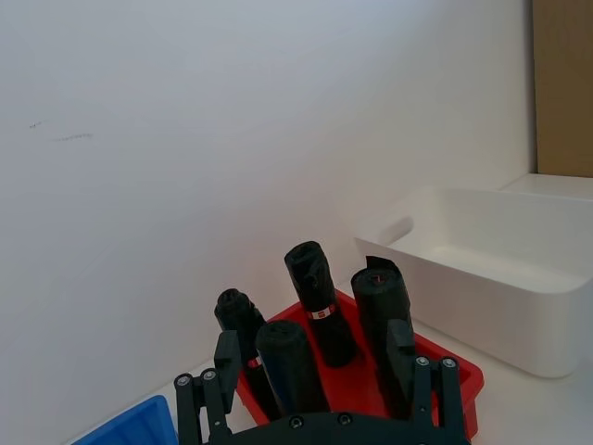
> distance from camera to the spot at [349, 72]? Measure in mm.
Maybe 575 mm.
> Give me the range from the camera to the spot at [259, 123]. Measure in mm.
Somewhere near 519 mm.
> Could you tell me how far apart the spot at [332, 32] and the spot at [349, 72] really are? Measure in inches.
About 2.5 in apart.
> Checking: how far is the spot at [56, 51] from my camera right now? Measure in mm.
Somewhere near 396 mm.
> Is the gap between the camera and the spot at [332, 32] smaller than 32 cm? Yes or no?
no
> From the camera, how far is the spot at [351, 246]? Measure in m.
I'd say 0.637 m.
